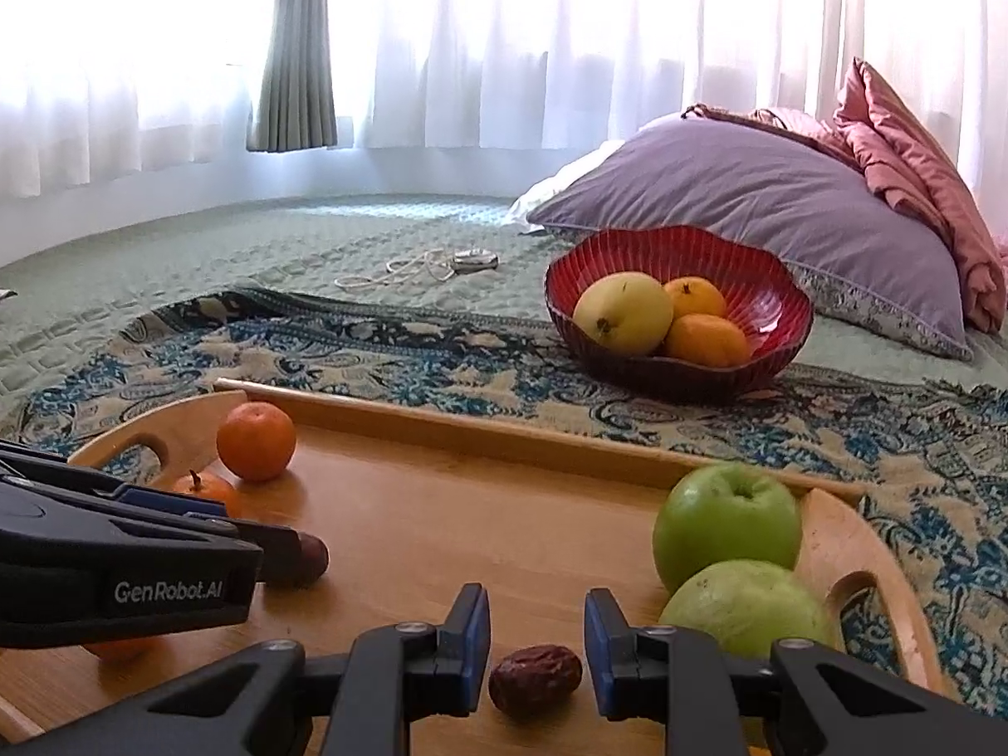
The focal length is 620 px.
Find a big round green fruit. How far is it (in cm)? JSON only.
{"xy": [726, 509], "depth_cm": 20.6}
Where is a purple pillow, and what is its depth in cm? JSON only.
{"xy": [869, 266], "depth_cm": 67.5}
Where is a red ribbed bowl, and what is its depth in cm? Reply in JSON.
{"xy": [759, 289], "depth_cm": 48.6}
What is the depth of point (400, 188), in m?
1.59
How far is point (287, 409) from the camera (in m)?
0.33
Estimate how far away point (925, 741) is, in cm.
5.5
